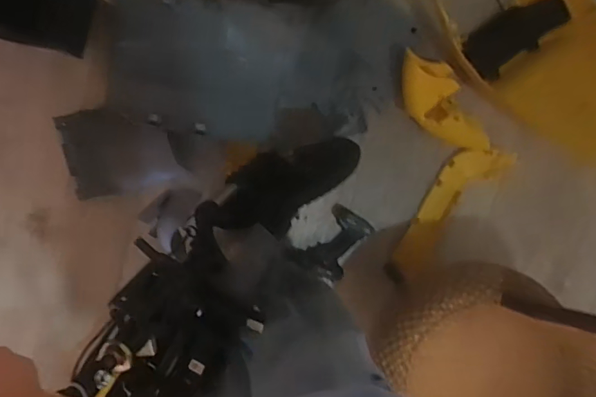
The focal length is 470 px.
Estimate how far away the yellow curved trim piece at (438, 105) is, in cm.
123.5
